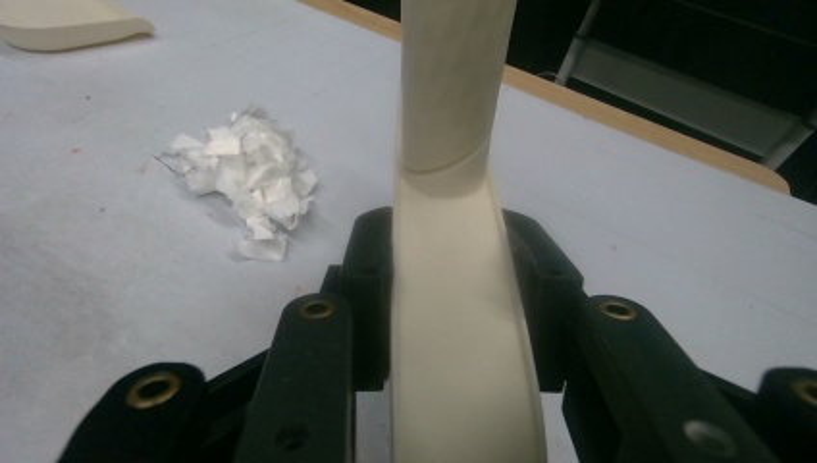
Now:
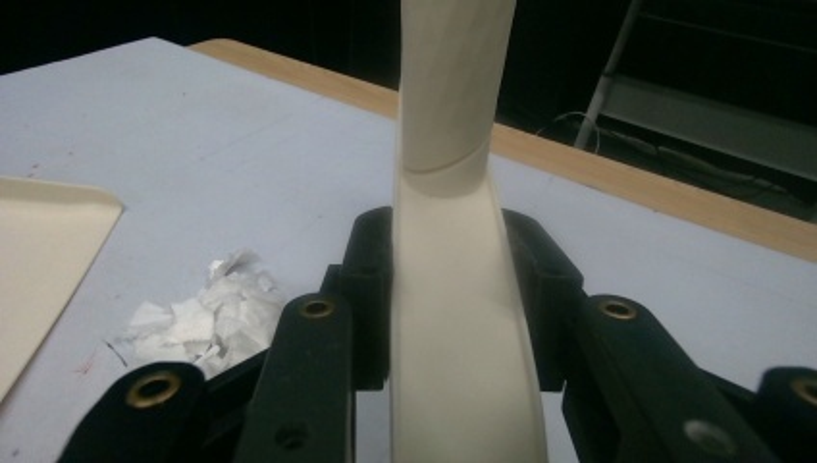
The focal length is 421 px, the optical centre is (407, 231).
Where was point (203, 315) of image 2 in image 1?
[232, 137]
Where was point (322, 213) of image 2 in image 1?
[318, 92]
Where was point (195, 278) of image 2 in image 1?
[218, 124]
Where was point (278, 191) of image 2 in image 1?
[281, 74]
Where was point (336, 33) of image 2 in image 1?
out of view
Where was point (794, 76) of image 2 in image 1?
[743, 51]
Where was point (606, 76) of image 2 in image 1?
[578, 38]
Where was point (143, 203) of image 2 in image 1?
[167, 71]
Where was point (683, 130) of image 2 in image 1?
[644, 96]
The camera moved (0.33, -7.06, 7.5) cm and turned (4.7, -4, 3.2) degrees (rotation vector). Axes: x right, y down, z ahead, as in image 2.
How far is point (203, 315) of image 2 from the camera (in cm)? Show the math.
In image 1: (232, 137)
Lens distortion: small
Corrected for the turn = (232, 137) rotated by (-4.7, 4, -3.2) degrees = (264, 183)
Shift in y = 183 - 315 = -132 px
Pixels from centre = 183 - 231 = -48 px
Depth = (focal length × move down - pixels from centre × move ahead) / shift = (421 × (-7.06) - (-48) × 7.5) / (-132) = (-2972.26 - (-360)) / (-132) = -2612.26 / (-132) = 19.8 cm
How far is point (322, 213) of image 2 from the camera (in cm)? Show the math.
In image 1: (318, 92)
Lens distortion: small
Corrected for the turn = (318, 92) rotated by (-4.7, 4, -3.2) degrees = (344, 135)
Shift in y = 135 - 213 = -78 px
Pixels from centre = 135 - 231 = -96 px
Depth = (focal length × move down - pixels from centre × move ahead) / shift = (421 × (-7.06) - (-96) × 7.5) / (-78) = (-2972.26 - (-720)) / (-78) = -2252.26 / (-78) = 28.9 cm
